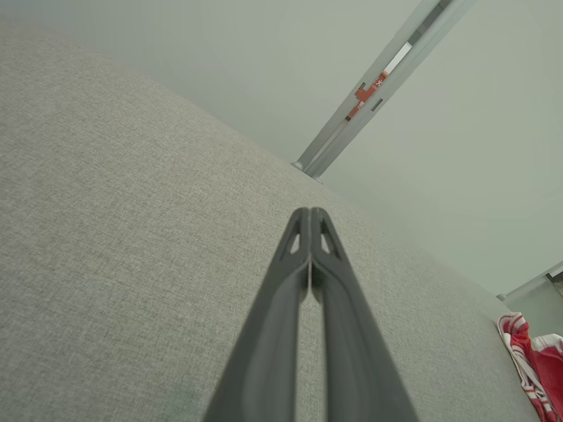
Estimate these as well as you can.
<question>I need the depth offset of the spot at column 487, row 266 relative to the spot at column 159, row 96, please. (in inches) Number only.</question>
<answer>24.1</answer>
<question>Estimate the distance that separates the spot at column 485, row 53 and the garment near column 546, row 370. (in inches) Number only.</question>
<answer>24.4</answer>
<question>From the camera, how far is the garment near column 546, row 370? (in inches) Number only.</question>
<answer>15.0</answer>
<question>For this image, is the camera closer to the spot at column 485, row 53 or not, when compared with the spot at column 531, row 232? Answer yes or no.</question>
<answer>yes</answer>
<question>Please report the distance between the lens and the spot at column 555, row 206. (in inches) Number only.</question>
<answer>31.7</answer>
